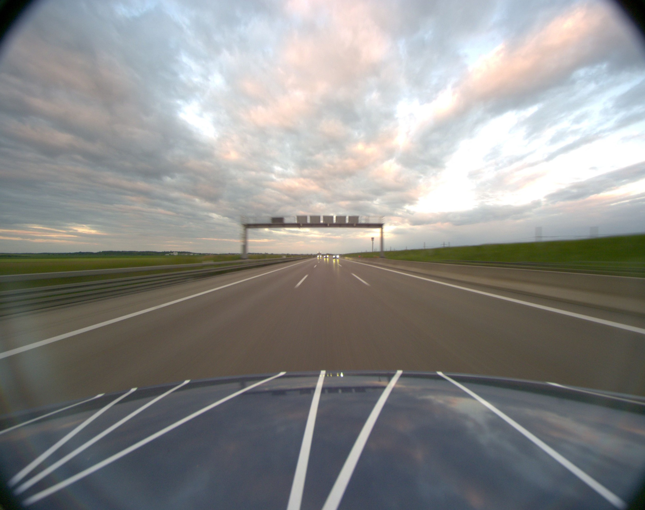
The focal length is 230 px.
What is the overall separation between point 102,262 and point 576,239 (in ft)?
166

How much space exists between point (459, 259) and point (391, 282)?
41.8 metres

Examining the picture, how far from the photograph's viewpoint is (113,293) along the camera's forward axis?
929cm

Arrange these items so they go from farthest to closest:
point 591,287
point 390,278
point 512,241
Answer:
point 512,241
point 390,278
point 591,287

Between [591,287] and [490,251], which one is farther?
[490,251]

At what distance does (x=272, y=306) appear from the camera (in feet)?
24.6

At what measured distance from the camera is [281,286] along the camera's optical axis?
1253 cm

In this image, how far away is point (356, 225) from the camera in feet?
105

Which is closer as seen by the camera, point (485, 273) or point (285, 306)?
point (285, 306)

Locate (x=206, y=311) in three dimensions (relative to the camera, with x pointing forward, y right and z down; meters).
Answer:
(7.14, -3.68, 1.68)

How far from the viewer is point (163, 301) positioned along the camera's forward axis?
8.83 metres

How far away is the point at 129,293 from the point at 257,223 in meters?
22.8

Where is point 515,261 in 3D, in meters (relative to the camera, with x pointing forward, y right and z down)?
(33.74, 28.58, 0.58)

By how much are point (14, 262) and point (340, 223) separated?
27.5 metres

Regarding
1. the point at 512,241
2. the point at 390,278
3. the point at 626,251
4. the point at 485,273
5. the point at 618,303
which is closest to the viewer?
the point at 618,303

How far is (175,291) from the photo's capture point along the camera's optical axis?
11345 millimetres

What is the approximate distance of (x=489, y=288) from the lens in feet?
30.8

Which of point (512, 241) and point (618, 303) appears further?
point (512, 241)

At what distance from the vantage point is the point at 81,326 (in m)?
5.79

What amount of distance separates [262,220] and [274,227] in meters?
2.14

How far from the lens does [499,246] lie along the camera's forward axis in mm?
42325

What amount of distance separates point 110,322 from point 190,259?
53.4 ft

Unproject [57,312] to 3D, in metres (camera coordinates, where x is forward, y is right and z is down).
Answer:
(7.32, -8.61, 1.78)
